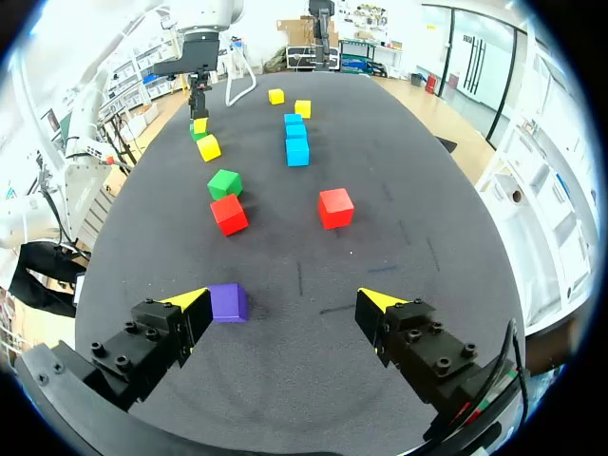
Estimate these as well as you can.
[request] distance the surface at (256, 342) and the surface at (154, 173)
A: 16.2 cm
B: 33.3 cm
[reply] B
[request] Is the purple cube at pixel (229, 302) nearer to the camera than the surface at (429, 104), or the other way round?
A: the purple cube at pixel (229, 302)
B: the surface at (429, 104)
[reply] A
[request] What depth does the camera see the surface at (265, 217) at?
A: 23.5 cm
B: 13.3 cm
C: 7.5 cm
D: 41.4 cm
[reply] A
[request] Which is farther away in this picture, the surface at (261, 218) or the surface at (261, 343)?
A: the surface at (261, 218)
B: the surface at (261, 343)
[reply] A
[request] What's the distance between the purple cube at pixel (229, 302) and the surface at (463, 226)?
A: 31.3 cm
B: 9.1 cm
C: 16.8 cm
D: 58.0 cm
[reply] A
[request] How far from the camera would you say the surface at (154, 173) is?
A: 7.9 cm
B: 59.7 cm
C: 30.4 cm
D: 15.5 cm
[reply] C
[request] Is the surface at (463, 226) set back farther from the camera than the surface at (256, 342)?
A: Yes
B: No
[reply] A
